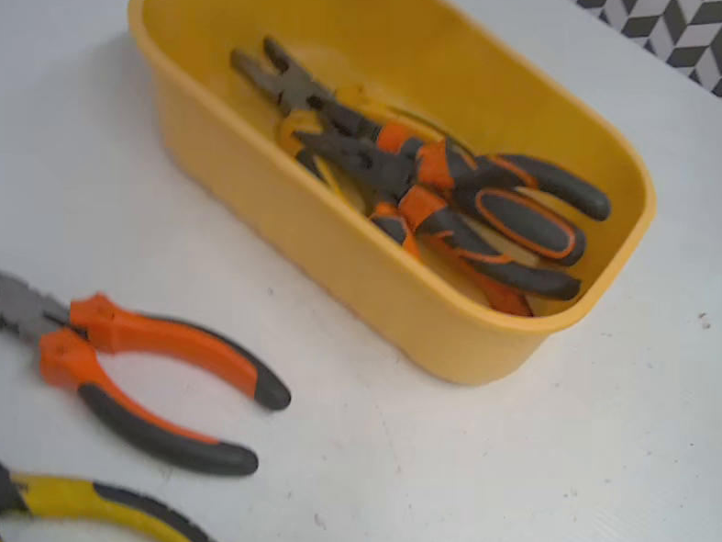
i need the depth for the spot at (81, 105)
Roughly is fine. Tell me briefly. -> 35 cm.
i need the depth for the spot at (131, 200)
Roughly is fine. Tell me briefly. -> 32 cm.
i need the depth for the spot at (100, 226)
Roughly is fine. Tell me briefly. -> 30 cm.
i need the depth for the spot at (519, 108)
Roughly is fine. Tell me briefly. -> 36 cm.
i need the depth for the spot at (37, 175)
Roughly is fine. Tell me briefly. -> 31 cm.
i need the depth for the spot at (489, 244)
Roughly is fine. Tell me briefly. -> 30 cm.
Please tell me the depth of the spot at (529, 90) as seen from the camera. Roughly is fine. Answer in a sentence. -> That's 35 cm.
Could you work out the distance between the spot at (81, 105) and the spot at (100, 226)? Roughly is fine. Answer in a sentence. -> It's about 8 cm.
